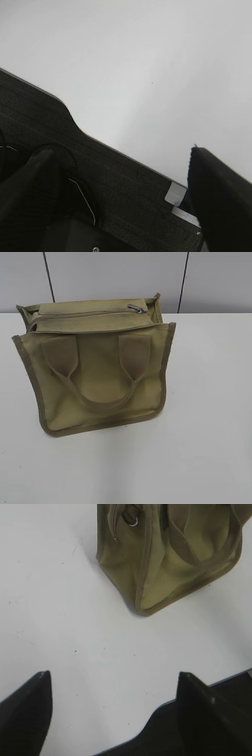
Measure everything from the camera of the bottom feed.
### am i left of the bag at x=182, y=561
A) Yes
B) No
A

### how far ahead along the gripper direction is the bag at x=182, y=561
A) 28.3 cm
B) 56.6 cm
A

